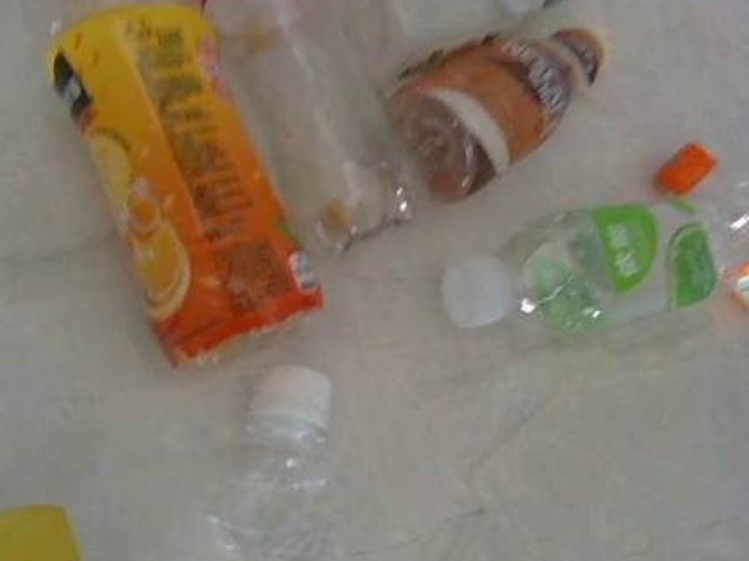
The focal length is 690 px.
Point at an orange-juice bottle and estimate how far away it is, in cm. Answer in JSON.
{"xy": [132, 65], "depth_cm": 23.3}
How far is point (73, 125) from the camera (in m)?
0.28
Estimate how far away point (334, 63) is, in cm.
27.9
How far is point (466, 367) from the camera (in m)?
0.33
